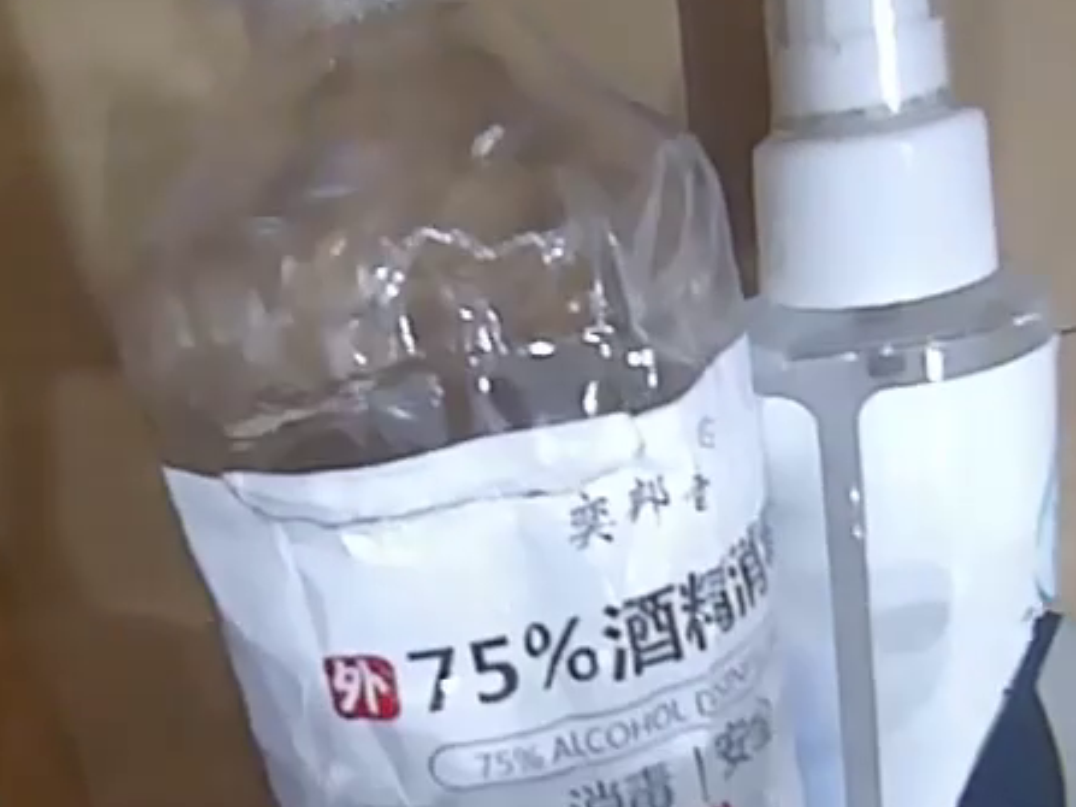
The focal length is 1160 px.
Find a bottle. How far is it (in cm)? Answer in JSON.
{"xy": [432, 321], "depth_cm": 10.5}
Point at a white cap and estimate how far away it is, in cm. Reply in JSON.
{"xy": [860, 37], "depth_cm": 12.1}
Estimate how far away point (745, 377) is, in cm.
12.2
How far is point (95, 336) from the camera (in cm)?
16.1
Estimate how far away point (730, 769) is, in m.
0.12
